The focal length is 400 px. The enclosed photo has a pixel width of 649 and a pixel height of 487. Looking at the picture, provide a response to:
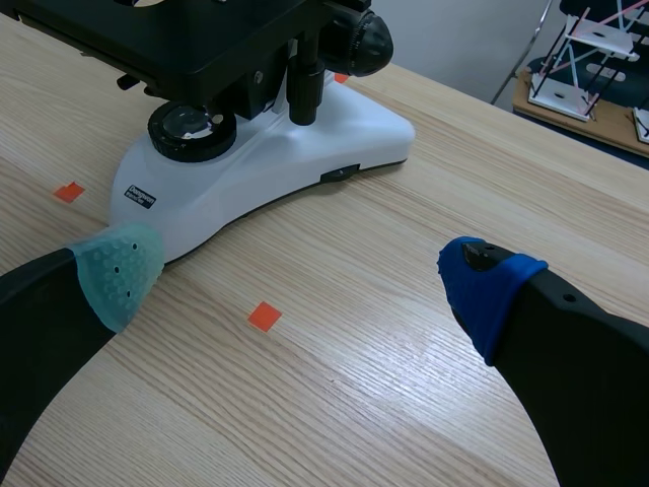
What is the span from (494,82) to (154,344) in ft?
4.86

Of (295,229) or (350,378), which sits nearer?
(350,378)

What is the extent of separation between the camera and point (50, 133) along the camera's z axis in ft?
1.27

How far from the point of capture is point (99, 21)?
18.4 centimetres

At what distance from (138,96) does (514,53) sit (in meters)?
1.31

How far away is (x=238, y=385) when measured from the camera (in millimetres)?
277

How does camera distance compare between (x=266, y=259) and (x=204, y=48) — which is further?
(x=266, y=259)

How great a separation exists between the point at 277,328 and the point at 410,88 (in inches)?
14.14

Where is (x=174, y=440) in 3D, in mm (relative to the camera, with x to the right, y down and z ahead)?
(-101, 129, 253)

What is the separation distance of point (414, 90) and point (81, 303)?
49.1cm

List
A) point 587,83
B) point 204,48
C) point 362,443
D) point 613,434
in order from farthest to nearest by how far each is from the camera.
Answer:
point 587,83 → point 362,443 → point 204,48 → point 613,434

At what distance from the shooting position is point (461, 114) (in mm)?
487

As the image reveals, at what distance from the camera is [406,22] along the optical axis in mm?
1230

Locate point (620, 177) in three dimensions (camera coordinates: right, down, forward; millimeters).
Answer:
(336, -75, 456)

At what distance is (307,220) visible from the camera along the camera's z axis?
366mm

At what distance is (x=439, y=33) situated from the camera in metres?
1.27

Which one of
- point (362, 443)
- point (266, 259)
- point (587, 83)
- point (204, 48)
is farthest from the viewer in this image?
point (587, 83)

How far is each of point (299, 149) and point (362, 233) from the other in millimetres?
94

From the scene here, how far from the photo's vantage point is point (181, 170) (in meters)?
0.29

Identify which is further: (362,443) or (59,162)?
(59,162)

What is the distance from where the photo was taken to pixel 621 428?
6.6 cm

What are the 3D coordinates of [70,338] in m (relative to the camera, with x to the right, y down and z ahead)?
(-0.060, 0.022, 0.090)

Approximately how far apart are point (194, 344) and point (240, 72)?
0.19 meters
